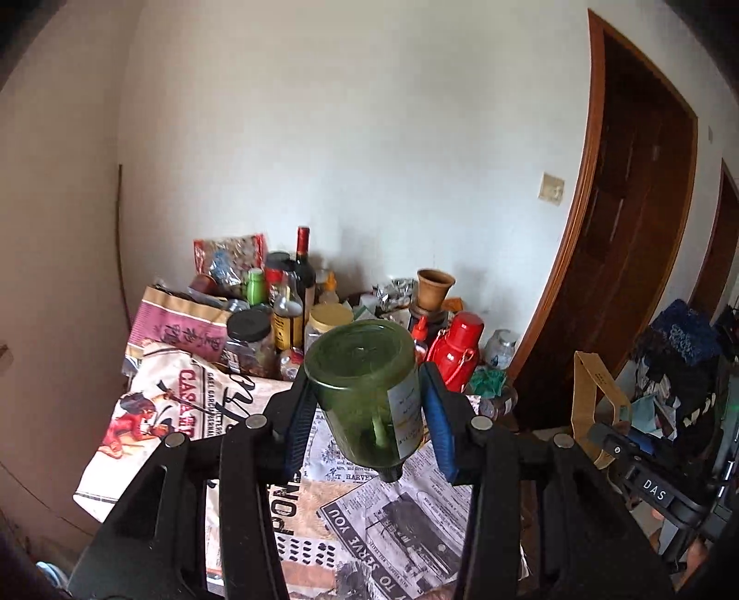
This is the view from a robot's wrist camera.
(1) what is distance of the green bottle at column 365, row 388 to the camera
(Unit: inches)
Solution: About 3.6 in.
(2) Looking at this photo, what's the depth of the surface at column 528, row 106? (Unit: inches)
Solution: About 22.1 in.
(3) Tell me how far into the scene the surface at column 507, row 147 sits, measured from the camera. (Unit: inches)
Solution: About 24.8 in.
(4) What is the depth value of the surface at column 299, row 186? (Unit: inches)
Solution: About 27.0 in.
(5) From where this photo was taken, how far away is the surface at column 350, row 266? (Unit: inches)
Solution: About 31.4 in.
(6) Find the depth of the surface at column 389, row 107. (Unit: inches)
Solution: About 23.3 in.
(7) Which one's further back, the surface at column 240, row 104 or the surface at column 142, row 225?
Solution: The surface at column 142, row 225.
